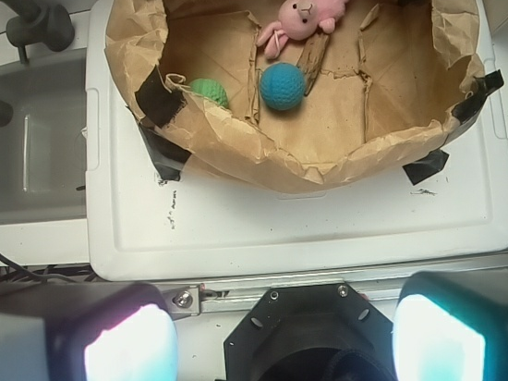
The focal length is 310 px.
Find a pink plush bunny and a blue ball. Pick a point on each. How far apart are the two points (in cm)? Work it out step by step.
Pink plush bunny: pixel (306, 11), depth ≈ 25.2 cm
Blue ball: pixel (283, 86), depth ≈ 25.0 cm
Difference in the image plane ≈ 6.9 cm
Depth difference = 25.2 - 25.0 = 0.2 cm
Straight-line distance = √(difference in the image plane² + depth difference²) = √(6.9² + 0.2²) = 6.9 cm
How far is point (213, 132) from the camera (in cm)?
17.1
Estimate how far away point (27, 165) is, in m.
0.276
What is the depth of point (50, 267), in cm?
27.1
